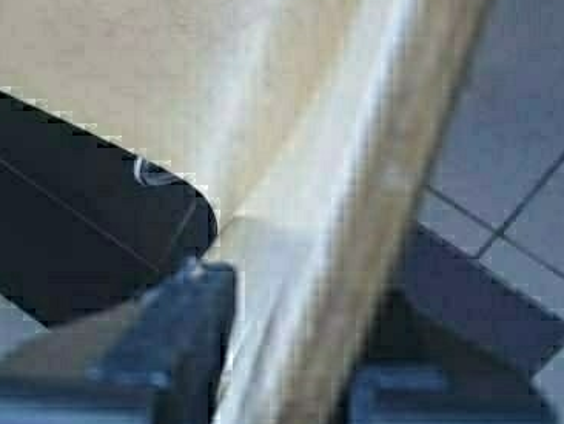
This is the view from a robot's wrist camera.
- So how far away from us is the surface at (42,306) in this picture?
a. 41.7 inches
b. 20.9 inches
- a
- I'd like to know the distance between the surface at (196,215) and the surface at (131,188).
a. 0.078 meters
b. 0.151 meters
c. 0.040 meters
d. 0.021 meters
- a
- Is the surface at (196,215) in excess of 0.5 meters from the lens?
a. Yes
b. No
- a
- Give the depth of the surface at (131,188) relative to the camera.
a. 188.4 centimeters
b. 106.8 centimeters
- b
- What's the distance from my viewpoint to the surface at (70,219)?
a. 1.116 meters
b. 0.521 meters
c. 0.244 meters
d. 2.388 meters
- a
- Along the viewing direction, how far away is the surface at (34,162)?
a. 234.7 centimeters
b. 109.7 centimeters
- b
